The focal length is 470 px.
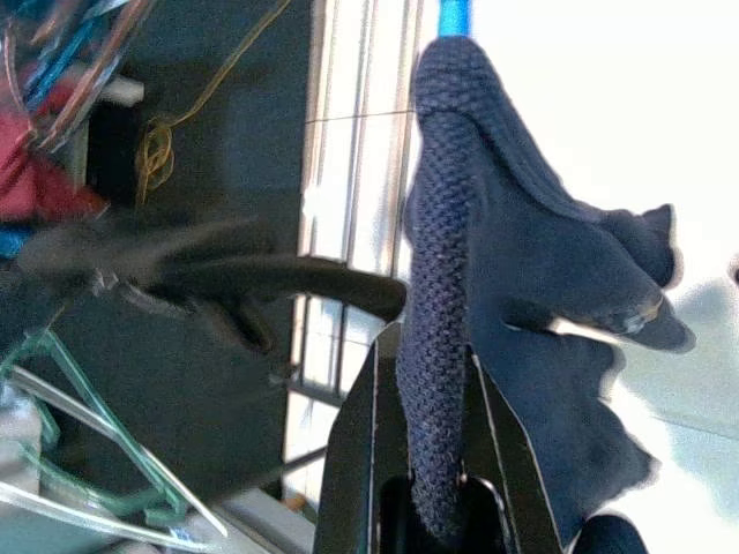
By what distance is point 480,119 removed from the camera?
0.072m

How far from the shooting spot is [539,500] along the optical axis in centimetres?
6.2

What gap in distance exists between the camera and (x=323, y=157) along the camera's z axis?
41.21 inches

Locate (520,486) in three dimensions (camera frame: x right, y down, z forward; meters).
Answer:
(0.019, 0.027, 0.063)

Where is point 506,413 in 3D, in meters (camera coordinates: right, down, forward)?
(0.019, 0.020, 0.072)

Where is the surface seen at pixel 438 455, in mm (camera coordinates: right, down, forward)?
(8, 24, 64)

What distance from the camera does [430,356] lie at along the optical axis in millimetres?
65

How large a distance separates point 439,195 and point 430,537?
0.046 m

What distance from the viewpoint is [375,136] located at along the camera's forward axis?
3.162ft

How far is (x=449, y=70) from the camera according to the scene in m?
0.070

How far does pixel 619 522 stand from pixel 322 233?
92.0cm

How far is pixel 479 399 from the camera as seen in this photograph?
2.90 inches

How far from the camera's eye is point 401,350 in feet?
0.234

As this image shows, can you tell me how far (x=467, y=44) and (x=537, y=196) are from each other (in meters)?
0.040

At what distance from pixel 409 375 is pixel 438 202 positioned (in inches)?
0.97

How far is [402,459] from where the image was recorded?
6.5 centimetres
